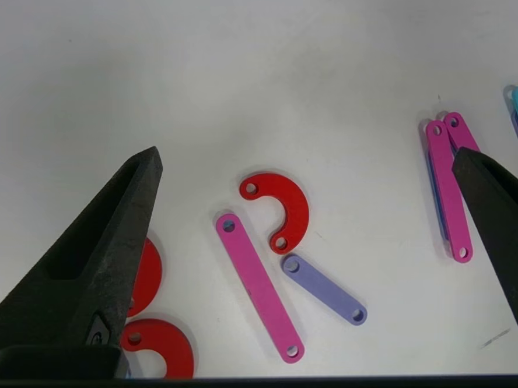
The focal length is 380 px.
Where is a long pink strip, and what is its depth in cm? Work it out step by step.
Pixel: (438, 141)
Opposite edges: (434, 120), (463, 262)
Span in pixels = sqrt((463 - 434)^2 + (262 - 120)^2) = 145 px
Actual span ≈ 13.0 cm
Distance = focal length * actual span / span in pixels = 380 * 13.0 / 145 = 34.1 cm
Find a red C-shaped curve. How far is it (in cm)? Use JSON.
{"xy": [268, 183], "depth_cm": 30.8}
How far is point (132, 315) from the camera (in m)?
0.282
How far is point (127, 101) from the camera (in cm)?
29.2
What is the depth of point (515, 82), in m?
0.369
